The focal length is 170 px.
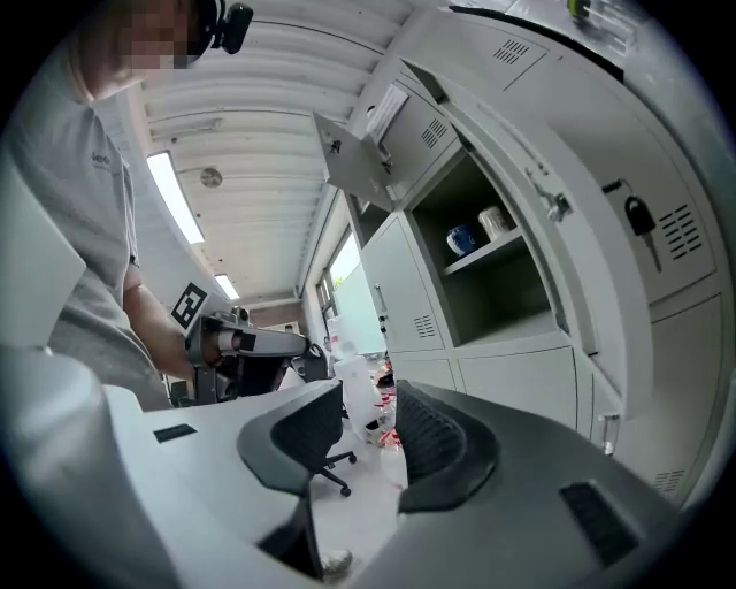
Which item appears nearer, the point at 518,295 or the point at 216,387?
the point at 216,387

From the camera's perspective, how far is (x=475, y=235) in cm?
42.8

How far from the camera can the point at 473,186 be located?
434mm

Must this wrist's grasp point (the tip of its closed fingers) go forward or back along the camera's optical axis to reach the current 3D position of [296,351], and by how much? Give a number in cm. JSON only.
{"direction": "forward", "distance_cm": 8.7}

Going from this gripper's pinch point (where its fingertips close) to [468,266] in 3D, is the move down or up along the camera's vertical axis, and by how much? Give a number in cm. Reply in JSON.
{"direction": "up", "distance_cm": 13.7}

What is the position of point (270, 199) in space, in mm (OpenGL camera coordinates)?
(-1233, 1231, -1843)

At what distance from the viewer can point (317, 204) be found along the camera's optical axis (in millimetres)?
2202

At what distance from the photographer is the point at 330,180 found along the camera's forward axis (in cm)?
35.4

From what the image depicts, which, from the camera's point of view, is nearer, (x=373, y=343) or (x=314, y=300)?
(x=373, y=343)

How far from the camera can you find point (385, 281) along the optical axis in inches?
24.66

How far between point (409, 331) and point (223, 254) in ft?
10.822

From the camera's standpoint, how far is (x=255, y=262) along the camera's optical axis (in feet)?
9.844

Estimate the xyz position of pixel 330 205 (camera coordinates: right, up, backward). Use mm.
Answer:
(-492, 1177, -2036)

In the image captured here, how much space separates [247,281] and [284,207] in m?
2.358

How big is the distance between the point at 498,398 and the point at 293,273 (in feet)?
14.101

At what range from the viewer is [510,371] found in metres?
0.290

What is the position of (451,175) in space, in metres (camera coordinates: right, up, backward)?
(0.211, 0.315, -0.369)

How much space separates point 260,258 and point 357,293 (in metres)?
2.019

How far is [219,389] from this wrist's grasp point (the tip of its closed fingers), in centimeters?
20.9

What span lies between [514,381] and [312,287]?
438.3cm

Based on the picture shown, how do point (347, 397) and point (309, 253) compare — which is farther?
point (309, 253)

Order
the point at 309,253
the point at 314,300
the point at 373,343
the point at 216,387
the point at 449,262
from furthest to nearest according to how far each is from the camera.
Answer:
the point at 314,300
the point at 309,253
the point at 373,343
the point at 449,262
the point at 216,387

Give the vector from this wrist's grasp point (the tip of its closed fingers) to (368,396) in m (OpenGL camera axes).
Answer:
(0.000, -0.929, -1.495)

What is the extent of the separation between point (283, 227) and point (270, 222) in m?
0.226

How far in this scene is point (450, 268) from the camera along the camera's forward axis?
45.0 cm

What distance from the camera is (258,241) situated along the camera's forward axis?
2.475 m

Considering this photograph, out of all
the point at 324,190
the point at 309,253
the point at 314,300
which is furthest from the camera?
the point at 314,300
